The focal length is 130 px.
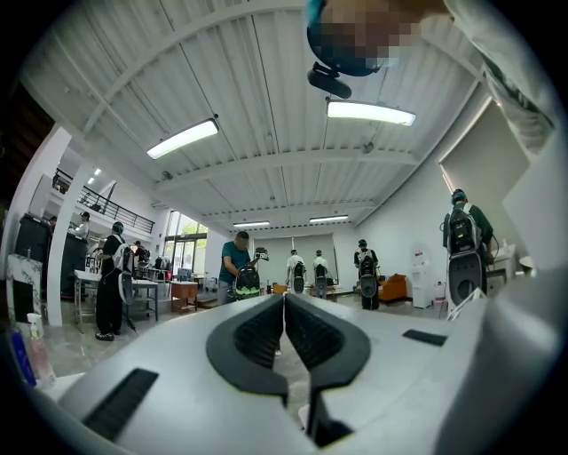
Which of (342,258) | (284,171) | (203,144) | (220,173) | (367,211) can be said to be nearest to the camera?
(203,144)

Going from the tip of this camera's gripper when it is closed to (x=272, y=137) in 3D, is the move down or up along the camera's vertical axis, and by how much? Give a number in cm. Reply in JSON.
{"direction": "up", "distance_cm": 137.2}

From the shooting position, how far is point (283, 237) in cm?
548.3

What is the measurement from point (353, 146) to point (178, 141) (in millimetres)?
2559

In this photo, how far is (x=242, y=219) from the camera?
4474mm

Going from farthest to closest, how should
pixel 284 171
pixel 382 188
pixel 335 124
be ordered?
1. pixel 382 188
2. pixel 284 171
3. pixel 335 124

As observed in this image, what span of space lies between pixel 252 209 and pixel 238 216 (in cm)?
53.6

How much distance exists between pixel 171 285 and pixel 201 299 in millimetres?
1226

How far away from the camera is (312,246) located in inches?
206.53

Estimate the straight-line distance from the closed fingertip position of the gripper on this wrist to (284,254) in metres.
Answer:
5.33

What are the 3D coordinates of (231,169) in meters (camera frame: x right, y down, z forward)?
(-0.858, -0.979, 2.074)

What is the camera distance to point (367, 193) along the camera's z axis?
3.23m

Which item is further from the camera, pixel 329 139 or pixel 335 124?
pixel 329 139

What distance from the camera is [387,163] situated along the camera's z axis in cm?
212.0

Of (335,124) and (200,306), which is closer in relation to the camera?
(335,124)

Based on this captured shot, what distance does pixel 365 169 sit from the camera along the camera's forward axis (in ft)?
7.73

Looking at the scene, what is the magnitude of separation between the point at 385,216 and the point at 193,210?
19.485 feet

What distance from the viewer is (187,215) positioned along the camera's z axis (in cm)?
349.1

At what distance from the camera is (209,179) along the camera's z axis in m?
2.53

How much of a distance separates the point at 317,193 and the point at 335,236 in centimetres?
256.6

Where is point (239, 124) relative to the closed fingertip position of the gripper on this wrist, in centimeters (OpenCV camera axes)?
(-58.6, -143.4, 138.9)

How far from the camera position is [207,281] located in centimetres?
500.8

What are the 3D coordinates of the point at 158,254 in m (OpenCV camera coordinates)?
(-6.401, 1.406, 5.405)

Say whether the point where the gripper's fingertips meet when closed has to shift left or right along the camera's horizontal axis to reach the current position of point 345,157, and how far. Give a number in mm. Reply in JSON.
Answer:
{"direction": "right", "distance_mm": 1012}

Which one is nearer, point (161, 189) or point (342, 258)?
point (161, 189)

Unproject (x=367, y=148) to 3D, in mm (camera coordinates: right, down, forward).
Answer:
(1192, -1097, 1526)

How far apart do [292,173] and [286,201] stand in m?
1.11
